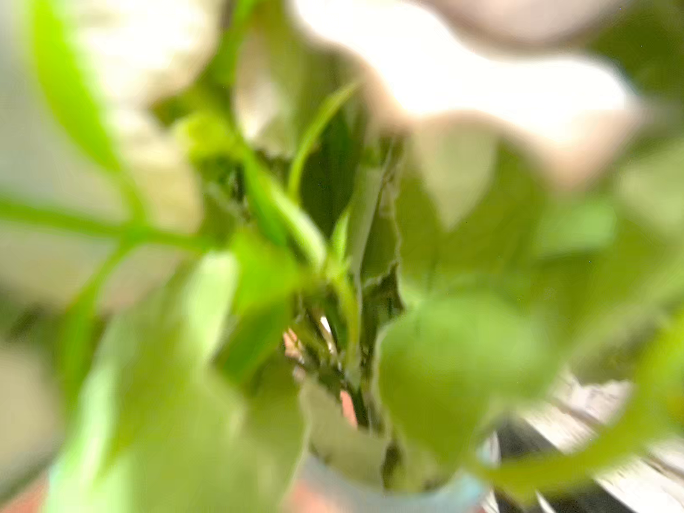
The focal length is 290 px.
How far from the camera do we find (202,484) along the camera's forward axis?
0.058 meters

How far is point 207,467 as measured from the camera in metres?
0.060

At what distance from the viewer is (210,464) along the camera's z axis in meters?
0.060

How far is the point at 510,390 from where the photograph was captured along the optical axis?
0.065 metres

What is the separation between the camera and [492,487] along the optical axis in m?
0.074

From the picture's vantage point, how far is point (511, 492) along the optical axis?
0.065 meters

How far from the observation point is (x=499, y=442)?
0.086m

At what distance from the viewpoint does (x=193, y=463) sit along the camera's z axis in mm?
59

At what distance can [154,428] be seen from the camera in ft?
0.196

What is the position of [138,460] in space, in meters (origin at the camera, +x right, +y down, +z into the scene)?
(-0.041, 0.039, 0.058)
